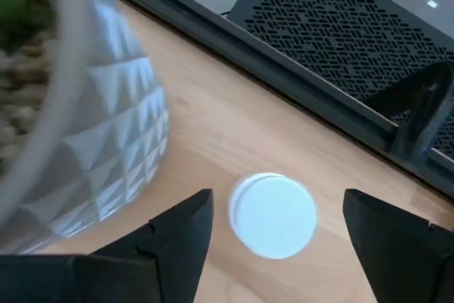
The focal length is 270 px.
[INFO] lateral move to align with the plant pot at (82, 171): 5.6 centimeters to the left
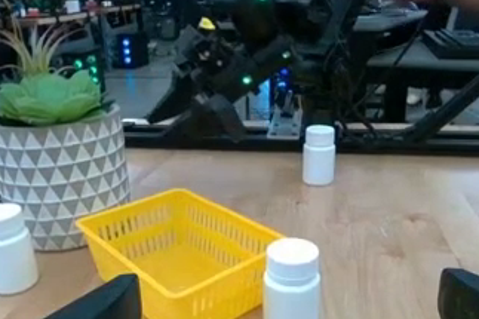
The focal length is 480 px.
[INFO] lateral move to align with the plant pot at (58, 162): 17.9 centimeters to the left
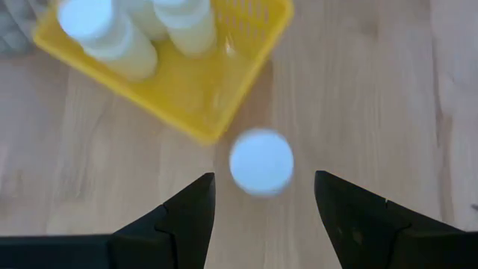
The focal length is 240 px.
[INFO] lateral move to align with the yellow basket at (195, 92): 5.1 centimeters to the left
